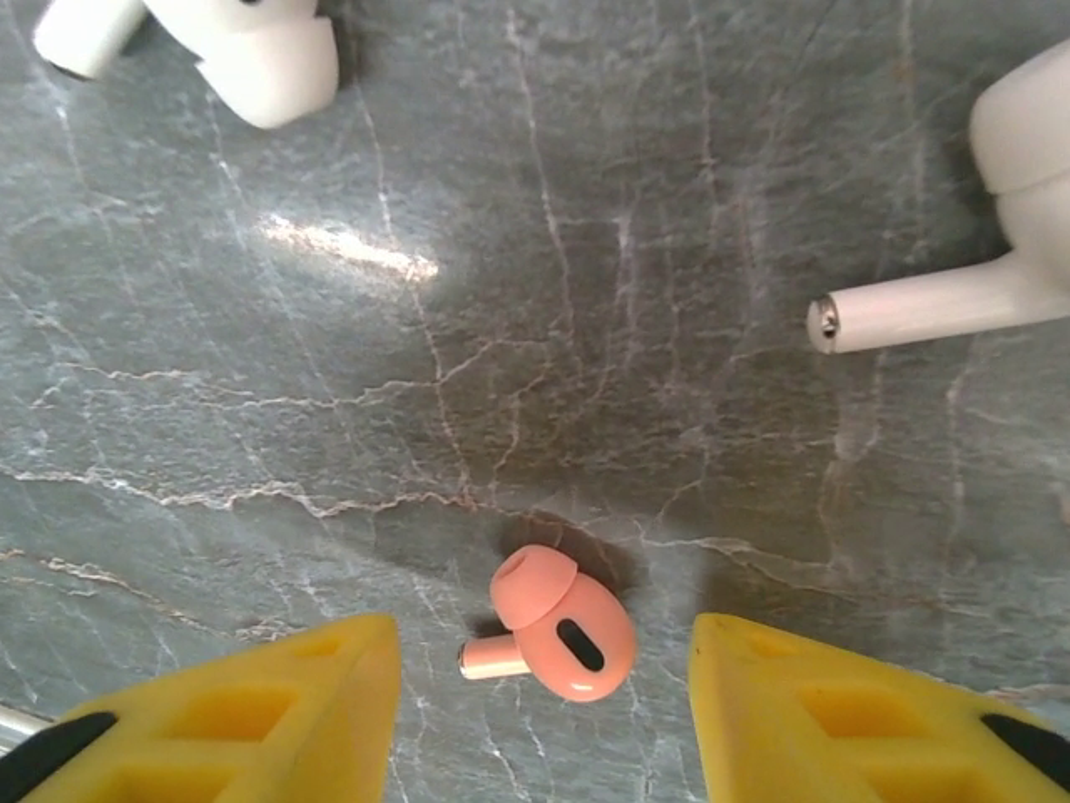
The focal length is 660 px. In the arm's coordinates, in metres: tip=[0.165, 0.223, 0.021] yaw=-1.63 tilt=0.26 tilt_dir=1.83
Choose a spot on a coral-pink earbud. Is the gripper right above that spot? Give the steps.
Coral-pink earbud: pixel (574, 634)
Spot straight below the gripper: (544, 642)
Offset right in the picture: about 0.005 m
Offset up in the picture: about 0.006 m
Picture right, in the arm's axes = (cos(yaw), sin(yaw)) = (cos(-1.63), sin(-1.63)) = (-0.059, -0.998)
Picture up, in the arm's axes = (-sin(yaw), cos(yaw)) = (0.998, -0.059)
Move = offset right * picture right + offset up * picture up = 0.005 * (-0.059, -0.998) + 0.006 * (0.998, -0.059) = (0.006, -0.005) m
Target = tip + move = (0.165, 0.223) + (0.006, -0.005) = (0.171, 0.218) m
Distance to move = sqrt(0.006^2 + (-0.005)^2) = 0.008 m
Lined up (within 0.02 m)? 0.008 < 0.02, so yes
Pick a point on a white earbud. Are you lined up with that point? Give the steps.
White earbud: pixel (1020, 126)
Spot straight below the gripper: (544, 642)
Offset right in the picture: about 0.038 m
Offset up in the picture: about 0.070 m
Picture right, in the arm's axes = (cos(yaw), sin(yaw)) = (cos(-1.63), sin(-1.63)) = (-0.059, -0.998)
Picture up, in the arm's axes = (-sin(yaw), cos(yaw)) = (0.998, -0.059)
Move = offset right * picture right + offset up * picture up = 0.038 * (-0.059, -0.998) + 0.070 * (0.998, -0.059) = (0.068, -0.042) m
Target = tip + move = (0.165, 0.223) + (0.068, -0.042) = (0.233, 0.181) m
Distance to move = sqrt(0.068^2 + (-0.042)^2) = 0.080 m
Lined up (within 0.02 m)? 0.080 >= 0.02, so no
